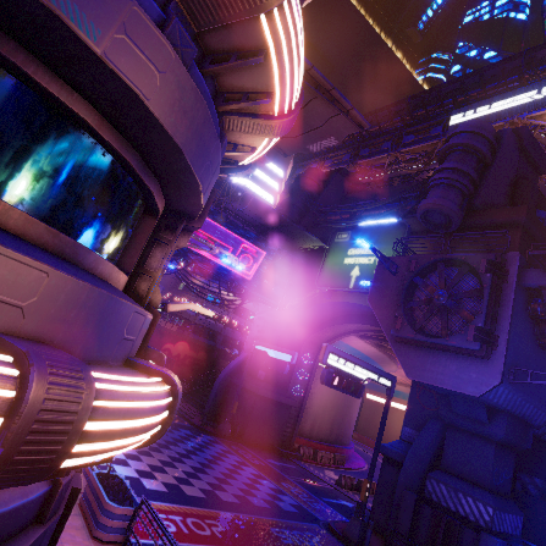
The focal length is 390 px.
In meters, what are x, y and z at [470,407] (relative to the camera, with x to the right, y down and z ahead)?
(8.72, 5.80, 18.02)

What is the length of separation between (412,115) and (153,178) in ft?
187

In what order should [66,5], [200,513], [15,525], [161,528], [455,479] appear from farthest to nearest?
1. [455,479]
2. [200,513]
3. [161,528]
4. [15,525]
5. [66,5]

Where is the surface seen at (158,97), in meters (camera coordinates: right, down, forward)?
(-1.12, -1.72, 3.63)

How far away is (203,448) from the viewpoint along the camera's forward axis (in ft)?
83.1

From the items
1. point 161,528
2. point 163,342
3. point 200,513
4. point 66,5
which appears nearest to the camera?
point 66,5

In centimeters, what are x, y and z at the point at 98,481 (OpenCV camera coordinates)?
(-498, 585, 1191)

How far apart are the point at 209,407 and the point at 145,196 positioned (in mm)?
32176

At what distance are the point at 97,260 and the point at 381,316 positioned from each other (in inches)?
713

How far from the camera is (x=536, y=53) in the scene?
40.5m

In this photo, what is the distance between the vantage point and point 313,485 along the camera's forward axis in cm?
2716

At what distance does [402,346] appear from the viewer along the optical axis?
749 inches

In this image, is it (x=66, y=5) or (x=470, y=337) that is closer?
(x=66, y=5)

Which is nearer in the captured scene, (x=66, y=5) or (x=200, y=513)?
(x=66, y=5)

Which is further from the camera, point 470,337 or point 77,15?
point 470,337

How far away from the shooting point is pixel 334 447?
39910mm

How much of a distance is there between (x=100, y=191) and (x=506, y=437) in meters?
19.1

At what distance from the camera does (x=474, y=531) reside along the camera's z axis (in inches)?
642

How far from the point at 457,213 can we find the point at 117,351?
22.8m

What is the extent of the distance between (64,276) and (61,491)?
2.76m

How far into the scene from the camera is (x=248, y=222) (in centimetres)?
3122

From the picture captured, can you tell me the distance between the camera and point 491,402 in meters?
16.4

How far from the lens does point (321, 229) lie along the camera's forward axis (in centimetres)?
3541
